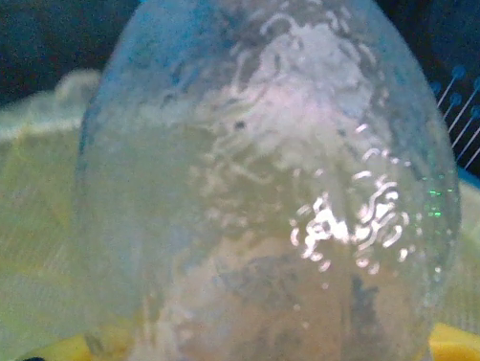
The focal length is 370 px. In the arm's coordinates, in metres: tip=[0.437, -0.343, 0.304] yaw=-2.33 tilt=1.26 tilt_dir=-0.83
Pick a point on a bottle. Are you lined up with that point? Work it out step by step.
Bottle: pixel (269, 195)
Where the gripper would land if lowered vertically: (279, 322)
Offset right in the image: about -0.011 m
Offset up in the image: about -0.005 m, ignoring height (the point only appears above the landing spot because of the viewpoint)
Image right, in the arm's axes = (cos(yaw), sin(yaw)) = (cos(-2.33), sin(-2.33)) = (-0.688, -0.725)
Image up, in the arm's axes = (-sin(yaw), cos(yaw)) = (0.725, -0.688)
Move = offset right * image right + offset up * image up = -0.011 * (-0.688, -0.725) + (-0.005) * (0.725, -0.688) = (0.004, 0.011) m
Target = tip + move = (0.437, -0.343) + (0.004, 0.011) = (0.441, -0.332) m
Distance to move = sqrt(0.004^2 + 0.011^2) = 0.012 m
Lined up (within 0.02 m)? 0.012 < 0.02, so yes
